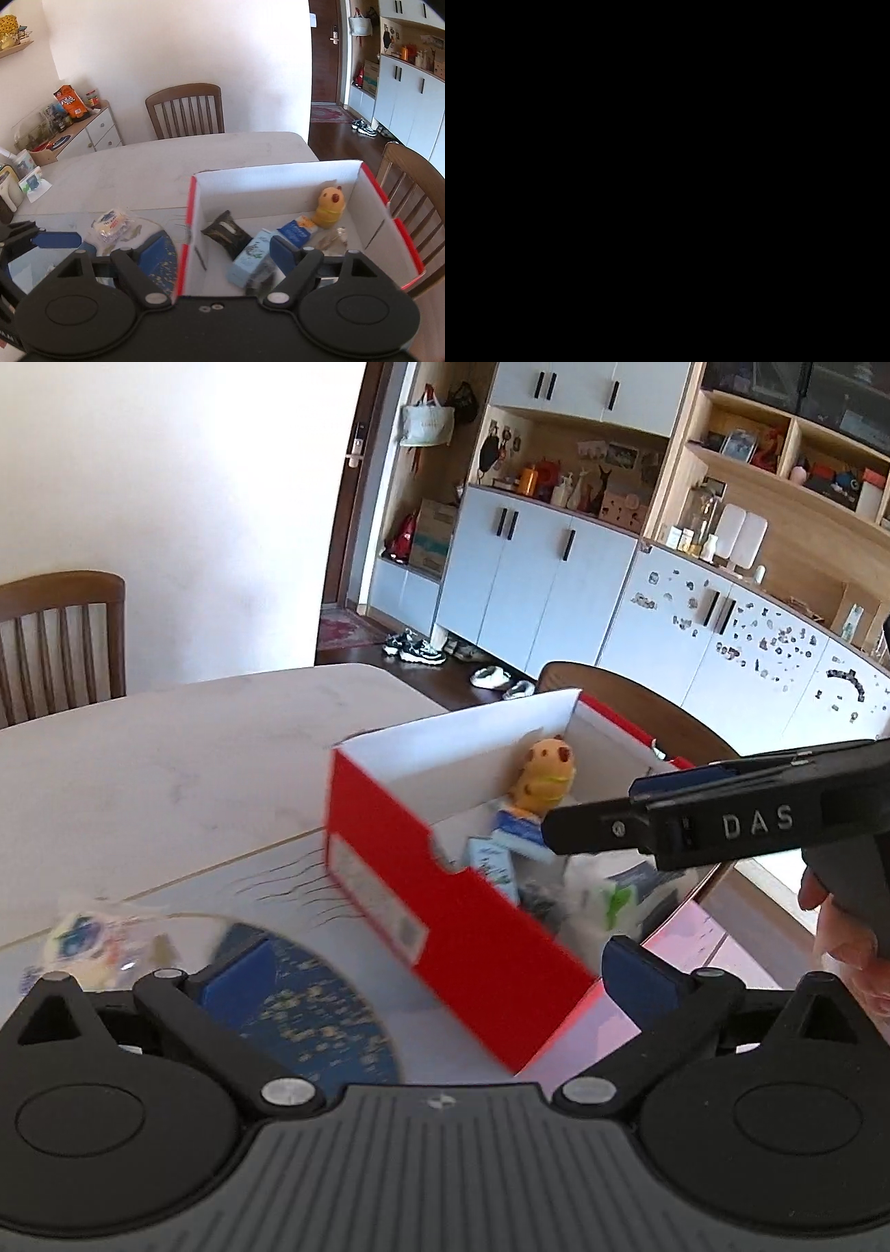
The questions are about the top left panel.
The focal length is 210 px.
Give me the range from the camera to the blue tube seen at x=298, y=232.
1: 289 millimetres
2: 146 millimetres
1
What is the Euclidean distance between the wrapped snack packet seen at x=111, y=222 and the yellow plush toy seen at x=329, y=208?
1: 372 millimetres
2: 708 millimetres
1
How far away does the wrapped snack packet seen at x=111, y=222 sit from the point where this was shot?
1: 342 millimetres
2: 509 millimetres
1
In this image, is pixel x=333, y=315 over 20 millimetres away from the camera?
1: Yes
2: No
1
